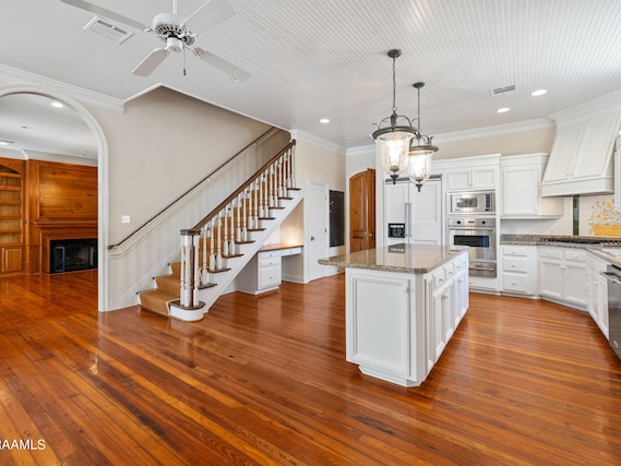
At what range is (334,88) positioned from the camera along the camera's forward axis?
4180 millimetres

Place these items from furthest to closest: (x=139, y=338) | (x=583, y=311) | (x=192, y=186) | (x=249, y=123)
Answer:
(x=249, y=123) → (x=192, y=186) → (x=583, y=311) → (x=139, y=338)

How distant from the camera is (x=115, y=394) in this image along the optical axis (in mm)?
2255

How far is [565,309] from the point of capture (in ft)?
14.9

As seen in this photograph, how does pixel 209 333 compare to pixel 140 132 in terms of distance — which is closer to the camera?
pixel 209 333

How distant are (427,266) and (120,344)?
3048 millimetres

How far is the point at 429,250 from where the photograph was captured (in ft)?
11.9

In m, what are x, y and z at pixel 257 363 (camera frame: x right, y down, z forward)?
(-0.48, 1.16, 2.80)

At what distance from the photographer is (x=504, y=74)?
12.5ft

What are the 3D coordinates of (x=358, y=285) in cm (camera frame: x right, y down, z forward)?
(39, 43, 261)

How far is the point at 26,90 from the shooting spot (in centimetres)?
354

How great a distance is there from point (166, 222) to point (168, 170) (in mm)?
831

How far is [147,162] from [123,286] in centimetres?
189

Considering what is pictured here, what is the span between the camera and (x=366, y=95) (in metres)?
4.41

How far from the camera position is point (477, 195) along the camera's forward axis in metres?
5.43

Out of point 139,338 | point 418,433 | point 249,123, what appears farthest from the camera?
point 249,123

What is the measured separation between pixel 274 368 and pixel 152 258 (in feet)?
10.2

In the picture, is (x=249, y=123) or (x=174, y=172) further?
(x=249, y=123)

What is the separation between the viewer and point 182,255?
13.4ft

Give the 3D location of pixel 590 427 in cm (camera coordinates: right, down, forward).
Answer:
(171, 119, 201)

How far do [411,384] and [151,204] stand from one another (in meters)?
4.31

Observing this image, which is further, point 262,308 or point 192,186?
point 192,186

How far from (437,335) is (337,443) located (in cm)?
132
